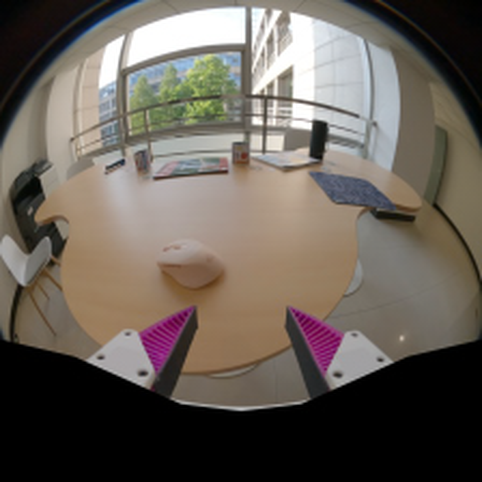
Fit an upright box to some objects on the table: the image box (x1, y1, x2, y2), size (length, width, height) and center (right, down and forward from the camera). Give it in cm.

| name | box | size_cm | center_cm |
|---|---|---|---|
| pink computer mouse | [157, 239, 224, 288] | [8.7, 5.8, 4.1] | [-7.4, 3.6, 26.9] |

